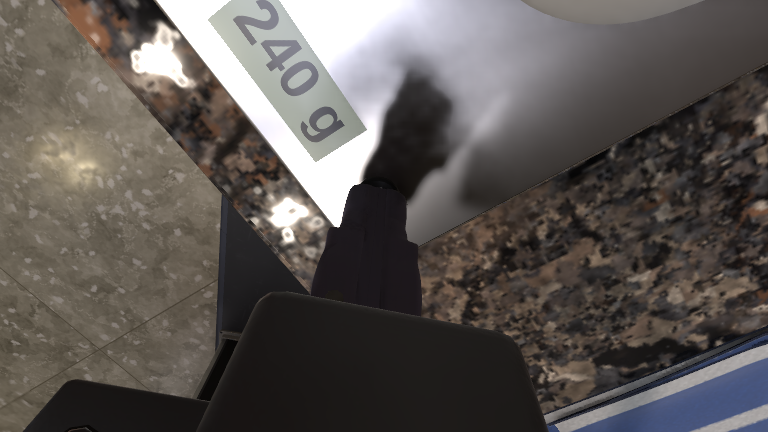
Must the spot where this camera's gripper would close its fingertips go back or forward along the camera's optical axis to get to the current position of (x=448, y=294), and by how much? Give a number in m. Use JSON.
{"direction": "forward", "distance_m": 0.047}

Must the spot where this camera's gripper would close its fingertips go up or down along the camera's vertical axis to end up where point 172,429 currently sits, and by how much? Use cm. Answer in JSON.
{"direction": "down", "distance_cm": 3.1}

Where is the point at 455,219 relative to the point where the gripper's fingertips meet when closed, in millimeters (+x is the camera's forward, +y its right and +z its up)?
(8, 32, -5)

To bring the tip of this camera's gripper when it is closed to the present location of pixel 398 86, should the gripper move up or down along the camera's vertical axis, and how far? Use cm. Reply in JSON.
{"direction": "up", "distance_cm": 4.2}

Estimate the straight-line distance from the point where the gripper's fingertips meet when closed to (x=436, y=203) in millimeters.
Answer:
25

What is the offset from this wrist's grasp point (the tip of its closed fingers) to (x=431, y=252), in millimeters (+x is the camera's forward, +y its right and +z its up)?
(37, 26, -21)

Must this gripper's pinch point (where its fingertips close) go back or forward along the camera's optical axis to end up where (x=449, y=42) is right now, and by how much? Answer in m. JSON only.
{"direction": "back", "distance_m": 0.022}

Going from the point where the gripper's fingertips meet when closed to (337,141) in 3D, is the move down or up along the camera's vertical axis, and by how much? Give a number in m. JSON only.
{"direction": "up", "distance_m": 0.024}

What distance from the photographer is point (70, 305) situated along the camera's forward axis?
4.611 feet

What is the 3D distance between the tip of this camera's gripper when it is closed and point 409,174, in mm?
18

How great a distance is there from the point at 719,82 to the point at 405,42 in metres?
0.11

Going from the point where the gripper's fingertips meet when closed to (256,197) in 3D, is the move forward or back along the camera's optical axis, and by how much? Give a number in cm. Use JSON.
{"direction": "forward", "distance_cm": 2.7}

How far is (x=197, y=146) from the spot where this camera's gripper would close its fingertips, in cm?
8.2

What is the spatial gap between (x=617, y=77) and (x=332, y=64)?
0.10 m

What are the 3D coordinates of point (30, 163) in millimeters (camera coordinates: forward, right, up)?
(1183, -960, 143)

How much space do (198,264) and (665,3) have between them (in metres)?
1.39

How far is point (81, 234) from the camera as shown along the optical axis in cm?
128.1

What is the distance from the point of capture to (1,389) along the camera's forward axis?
159.8cm

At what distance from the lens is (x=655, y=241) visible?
0.20m

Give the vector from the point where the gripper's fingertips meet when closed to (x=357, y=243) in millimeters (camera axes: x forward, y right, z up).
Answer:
(-45, -4, -11)
